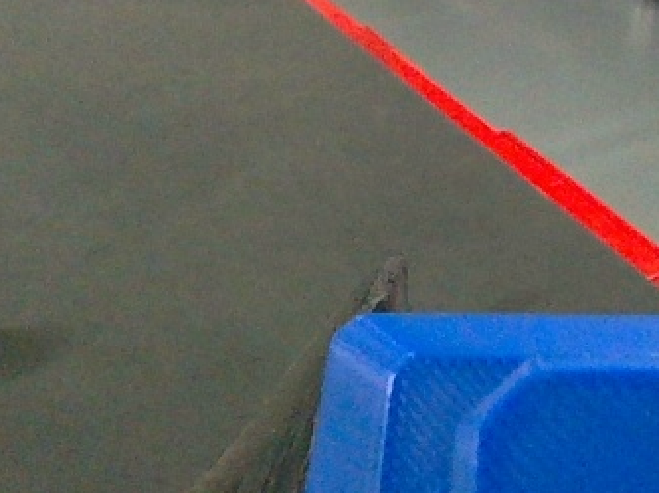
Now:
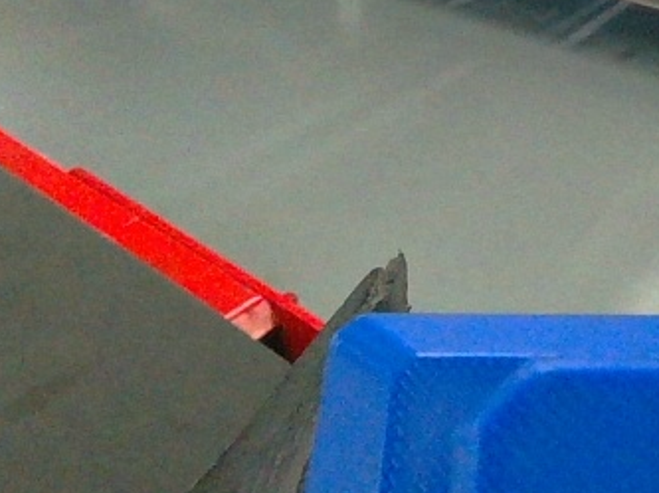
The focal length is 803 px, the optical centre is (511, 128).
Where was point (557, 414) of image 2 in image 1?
on the gripper
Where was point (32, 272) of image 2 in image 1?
[487, 207]
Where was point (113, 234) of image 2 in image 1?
[543, 190]
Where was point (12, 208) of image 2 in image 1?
[463, 153]
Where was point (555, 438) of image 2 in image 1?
on the gripper
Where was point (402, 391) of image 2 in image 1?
on the gripper
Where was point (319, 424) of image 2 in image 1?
on the gripper
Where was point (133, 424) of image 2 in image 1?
hidden
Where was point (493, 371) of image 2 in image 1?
on the gripper
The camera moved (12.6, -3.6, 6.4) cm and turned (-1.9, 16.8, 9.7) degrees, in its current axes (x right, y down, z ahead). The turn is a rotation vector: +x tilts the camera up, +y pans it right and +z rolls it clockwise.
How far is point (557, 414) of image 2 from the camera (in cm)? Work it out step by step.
Same point in image 1: it moves with the camera, so can't triangulate
Depth by eye: about 6.0 cm
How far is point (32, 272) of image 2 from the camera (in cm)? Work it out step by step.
Same point in image 1: (487, 207)
Lens distortion: small
Without the rotation = (487, 207) rotated by (1.9, -16.8, -9.7) degrees = (256, 207)
Parallax in x = 256 - 32 = 224 px
Pixels from centre = 256 - 511 = -255 px
Depth = (focal length * move right - pixels from centre * move ahead) / parallax = (803 * 12.6 - (-255) * 6.4) / 224 = (10117.8 - (-1632)) / 224 = 11749.8 / 224 = 52.5 cm
